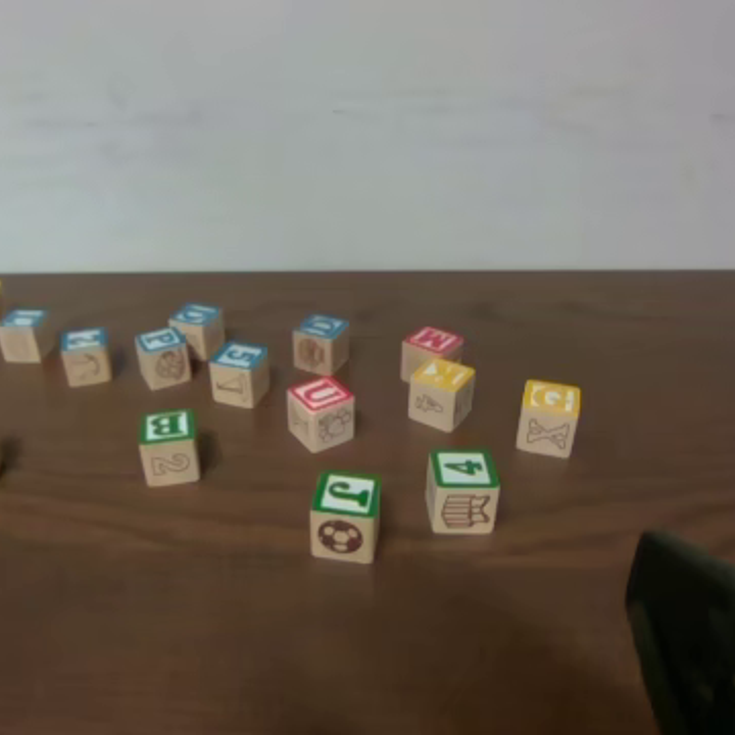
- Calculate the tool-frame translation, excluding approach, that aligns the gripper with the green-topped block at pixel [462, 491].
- 3.4 in to the right / 4.6 in down.
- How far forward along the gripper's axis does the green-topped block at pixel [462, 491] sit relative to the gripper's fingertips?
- Roughly 7.6 in.
